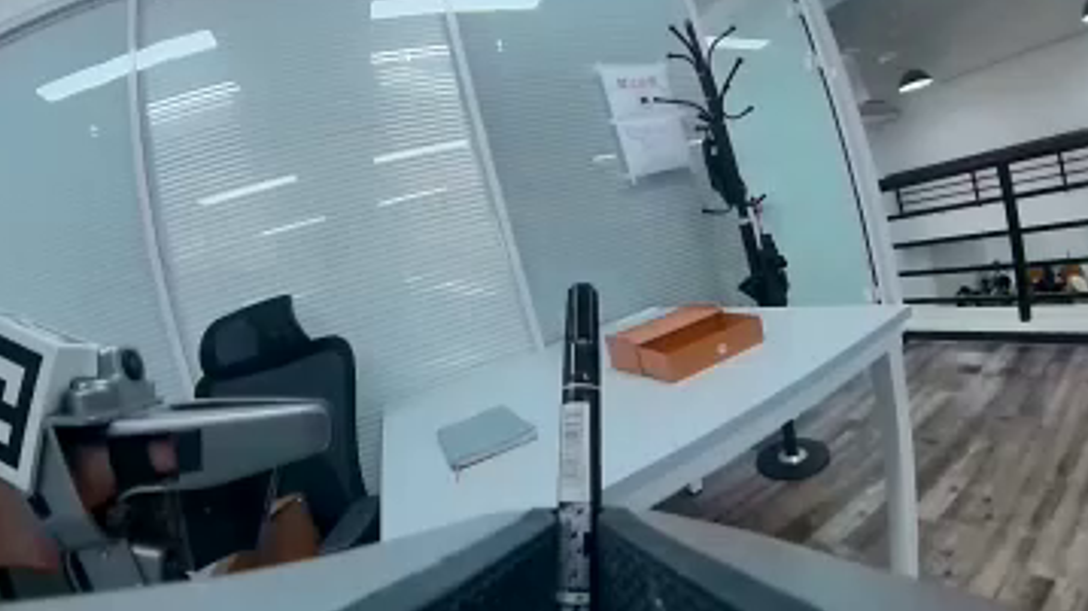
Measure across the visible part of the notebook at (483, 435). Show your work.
Actual span ≈ 14.7 cm
Edge pixels: (446, 451), (522, 419)
Apparent span = √((522 − 446)² + (451 − 419)²) = 82 px
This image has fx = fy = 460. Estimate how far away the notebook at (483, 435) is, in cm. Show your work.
Distance = focal length × actual span ÷ apparent span = 460 × 14.7 ÷ 82 = 82.5 cm
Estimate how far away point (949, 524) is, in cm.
103.8
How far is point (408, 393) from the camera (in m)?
1.404
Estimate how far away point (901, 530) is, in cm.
84.4
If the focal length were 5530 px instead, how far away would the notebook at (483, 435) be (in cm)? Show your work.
Distance = focal length × actual span ÷ apparent span = 5530 × 14.7 ÷ 82 = 991.4 cm
